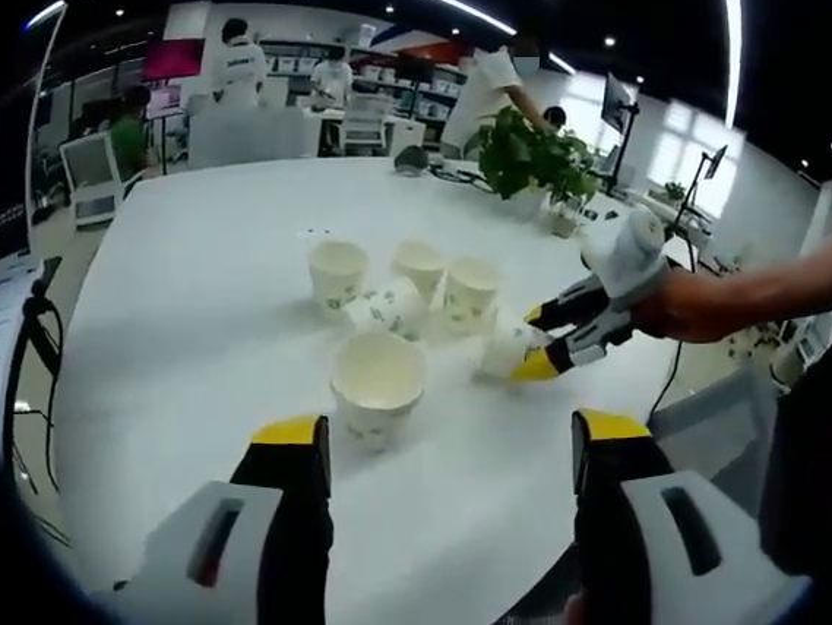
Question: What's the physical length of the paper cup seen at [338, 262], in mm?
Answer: 96 millimeters

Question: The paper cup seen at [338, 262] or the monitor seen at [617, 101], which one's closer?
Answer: the paper cup

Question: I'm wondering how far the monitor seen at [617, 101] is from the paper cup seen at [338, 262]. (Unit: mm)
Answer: 2345 millimeters

